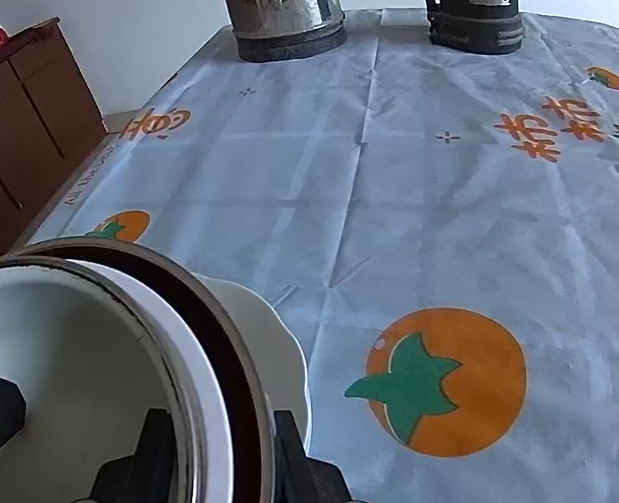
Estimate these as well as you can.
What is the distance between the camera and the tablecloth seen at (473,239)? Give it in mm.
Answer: The camera is separated from the tablecloth seen at (473,239) by 298 millimeters.
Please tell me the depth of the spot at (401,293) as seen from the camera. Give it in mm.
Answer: The distance between the lens and the spot at (401,293) is 273 millimeters.
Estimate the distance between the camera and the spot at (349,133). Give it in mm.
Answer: As far as I can tell, the spot at (349,133) is 415 millimeters from the camera.
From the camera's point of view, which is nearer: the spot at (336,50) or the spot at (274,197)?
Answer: Of the spot at (336,50) and the spot at (274,197), the lower depth value goes to the spot at (274,197).
